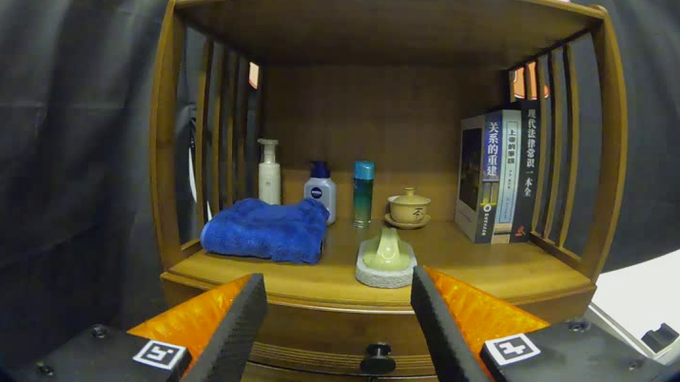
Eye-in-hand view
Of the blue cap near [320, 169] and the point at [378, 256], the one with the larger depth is the blue cap near [320, 169].
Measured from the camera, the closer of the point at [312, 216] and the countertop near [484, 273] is the countertop near [484, 273].
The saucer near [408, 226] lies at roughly 59.1 cm from the camera.
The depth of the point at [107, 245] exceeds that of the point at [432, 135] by 14.5 cm.
